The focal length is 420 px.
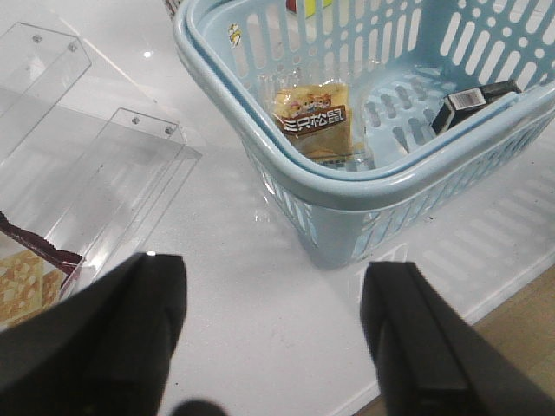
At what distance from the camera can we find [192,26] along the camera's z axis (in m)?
0.301

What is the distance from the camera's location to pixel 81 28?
62.9 centimetres

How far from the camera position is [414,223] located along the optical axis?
0.404 meters

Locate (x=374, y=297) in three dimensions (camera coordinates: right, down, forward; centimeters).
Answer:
(2.3, 2.6, 10.1)

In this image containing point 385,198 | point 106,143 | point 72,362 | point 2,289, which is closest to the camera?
point 72,362

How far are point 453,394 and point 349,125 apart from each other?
1.143 feet

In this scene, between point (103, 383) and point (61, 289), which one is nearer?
point (103, 383)

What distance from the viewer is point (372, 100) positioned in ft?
1.619

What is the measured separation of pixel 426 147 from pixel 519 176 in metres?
0.254

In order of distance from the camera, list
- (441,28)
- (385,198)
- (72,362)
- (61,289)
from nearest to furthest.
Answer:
(72,362) < (385,198) < (61,289) < (441,28)

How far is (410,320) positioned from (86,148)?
0.491m

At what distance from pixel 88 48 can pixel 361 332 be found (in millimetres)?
374

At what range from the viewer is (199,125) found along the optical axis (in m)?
0.506

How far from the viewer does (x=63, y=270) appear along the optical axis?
0.383 meters

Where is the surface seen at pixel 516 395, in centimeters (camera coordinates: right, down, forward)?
(3.7, 3.2, 6.7)

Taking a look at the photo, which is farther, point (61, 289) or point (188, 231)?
point (188, 231)

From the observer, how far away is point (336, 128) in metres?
0.395

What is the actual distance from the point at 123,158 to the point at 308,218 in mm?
259

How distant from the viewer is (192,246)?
1.380 ft

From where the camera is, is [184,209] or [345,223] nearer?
[345,223]

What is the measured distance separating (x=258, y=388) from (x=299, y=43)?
1.004 feet

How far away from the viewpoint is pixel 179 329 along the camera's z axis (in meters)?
0.109

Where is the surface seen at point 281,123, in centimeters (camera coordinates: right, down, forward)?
(0.3, -6.1, 39.4)
